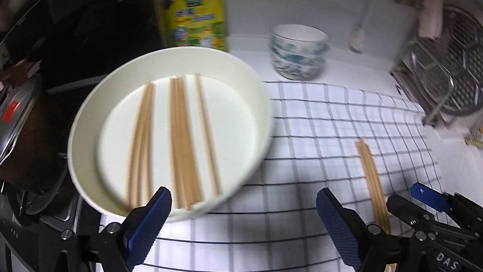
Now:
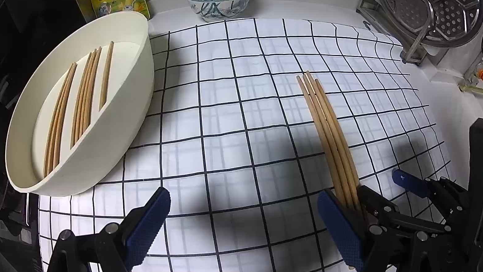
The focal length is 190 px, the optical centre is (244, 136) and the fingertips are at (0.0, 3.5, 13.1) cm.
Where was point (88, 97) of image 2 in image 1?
[183, 127]
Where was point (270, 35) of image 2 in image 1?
[335, 101]
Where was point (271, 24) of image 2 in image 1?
[336, 91]
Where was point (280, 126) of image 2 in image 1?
[345, 179]
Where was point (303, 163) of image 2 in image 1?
[358, 206]
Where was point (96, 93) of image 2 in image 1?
[196, 126]
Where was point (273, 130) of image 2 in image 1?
[340, 182]
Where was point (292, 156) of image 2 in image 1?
[352, 200]
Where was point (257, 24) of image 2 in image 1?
[327, 90]
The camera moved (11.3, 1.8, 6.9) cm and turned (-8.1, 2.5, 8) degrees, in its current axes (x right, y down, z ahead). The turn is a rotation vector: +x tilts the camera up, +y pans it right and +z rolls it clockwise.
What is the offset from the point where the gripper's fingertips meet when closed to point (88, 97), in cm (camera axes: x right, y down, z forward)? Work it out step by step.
In image 1: (183, 127)
Lens distortion: too large to triangulate
Estimated depth ≈ 19.0 cm
Right of the camera ≈ -21.4 cm
Down from the camera ≈ -5.4 cm
Offset = (right, down, depth) - fingertips = (-21.4, -5.4, 19.0) - (0.0, 3.5, 13.1) = (-21.4, -8.9, 5.9) cm
Would the fingertips close on that exact spot? no
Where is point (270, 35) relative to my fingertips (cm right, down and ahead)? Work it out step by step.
In image 1: (335, 101)
Lens distortion: too large to triangulate
Estimated depth ≈ 26.8 cm
Right of the camera ≈ 4.1 cm
Down from the camera ≈ -16.1 cm
Offset = (right, down, depth) - fingertips = (4.1, -16.1, 26.8) - (0.0, 3.5, 13.1) = (4.1, -19.6, 13.7) cm
Would the fingertips close on that exact spot? no
